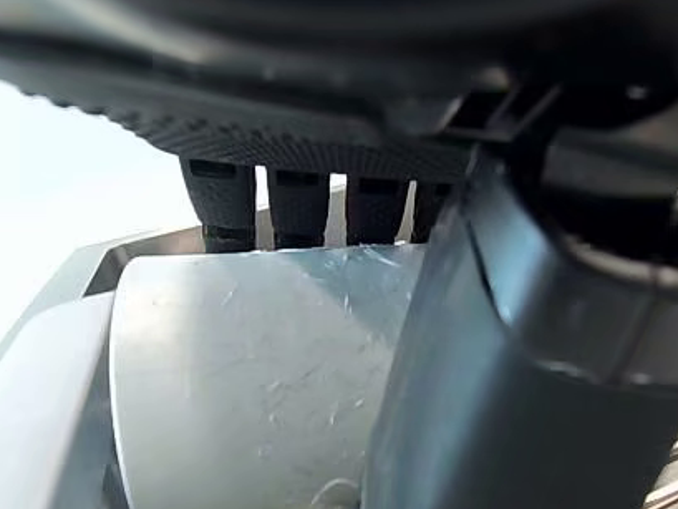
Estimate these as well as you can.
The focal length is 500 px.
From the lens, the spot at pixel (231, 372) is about 98 millimeters away.
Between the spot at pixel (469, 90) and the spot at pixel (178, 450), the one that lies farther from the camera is the spot at pixel (178, 450).
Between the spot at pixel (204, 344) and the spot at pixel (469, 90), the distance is 72 millimeters.
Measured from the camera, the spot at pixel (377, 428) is 68 millimeters away.
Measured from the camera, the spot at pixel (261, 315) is 102 millimeters away.
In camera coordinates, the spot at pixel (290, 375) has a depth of 98 millimeters.
